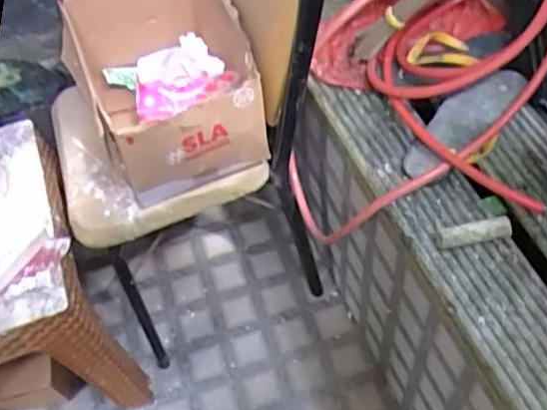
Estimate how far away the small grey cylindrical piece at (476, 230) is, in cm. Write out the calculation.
Endpoints: (432, 240), (511, 225)
True span ≈ 11.7 cm
Span in pixels = √((511 - 432)² + (240 - 225)²) = 80 px
Focal length ≈ 620 px
Distance from the camera = focal length × true span / span in pixels = 620 × 11.7 / 80 = 90.7 cm
